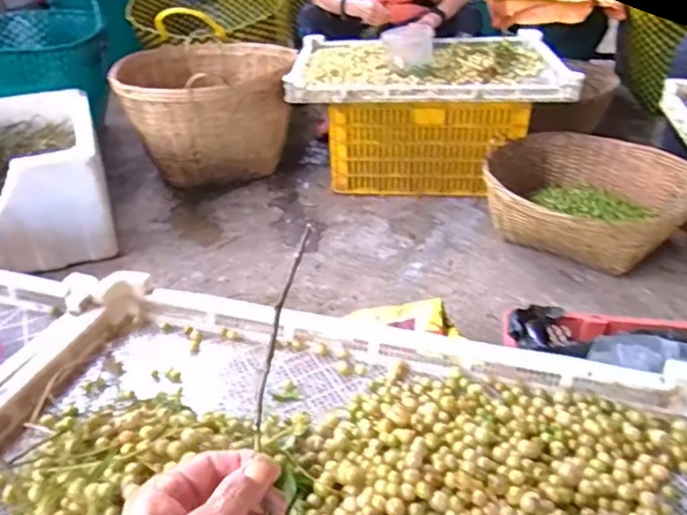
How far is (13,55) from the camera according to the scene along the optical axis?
1.744 m

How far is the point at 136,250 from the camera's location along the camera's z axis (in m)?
1.563

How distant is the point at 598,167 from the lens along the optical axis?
1.684 meters

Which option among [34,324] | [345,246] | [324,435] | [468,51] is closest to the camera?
[324,435]

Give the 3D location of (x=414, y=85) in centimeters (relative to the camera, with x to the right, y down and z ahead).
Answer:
(20.1, -48.7, 165.3)

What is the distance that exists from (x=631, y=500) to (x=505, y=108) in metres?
1.275

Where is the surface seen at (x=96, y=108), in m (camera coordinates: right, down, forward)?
(-0.922, -0.555, 2.160)

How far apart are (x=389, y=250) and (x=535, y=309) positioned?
0.572m

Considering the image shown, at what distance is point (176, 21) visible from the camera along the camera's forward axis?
208.6 centimetres

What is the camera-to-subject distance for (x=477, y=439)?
0.614 metres

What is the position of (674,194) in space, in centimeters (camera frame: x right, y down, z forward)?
(86.7, -16.6, 155.3)

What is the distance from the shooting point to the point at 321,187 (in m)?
1.886

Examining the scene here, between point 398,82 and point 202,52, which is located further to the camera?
point 202,52

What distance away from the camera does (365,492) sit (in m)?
0.560

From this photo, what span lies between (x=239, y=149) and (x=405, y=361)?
121.2 centimetres

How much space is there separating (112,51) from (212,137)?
30.64 inches

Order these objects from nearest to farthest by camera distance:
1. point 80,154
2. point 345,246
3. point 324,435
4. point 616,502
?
point 616,502
point 324,435
point 80,154
point 345,246

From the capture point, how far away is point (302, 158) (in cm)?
206.9

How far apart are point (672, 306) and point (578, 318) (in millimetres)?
422

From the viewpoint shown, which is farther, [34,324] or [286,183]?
[286,183]

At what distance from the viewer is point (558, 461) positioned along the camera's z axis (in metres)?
0.603

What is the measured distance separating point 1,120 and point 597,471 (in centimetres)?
185.5

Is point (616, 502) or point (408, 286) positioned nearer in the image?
point (616, 502)
